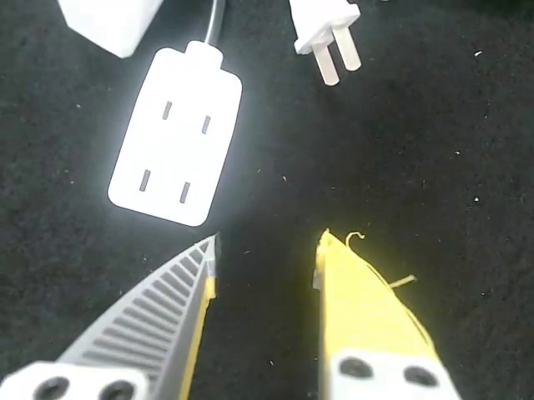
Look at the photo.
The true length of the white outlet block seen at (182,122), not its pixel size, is 5.6 cm.
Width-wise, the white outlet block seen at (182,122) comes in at 2.9 cm.
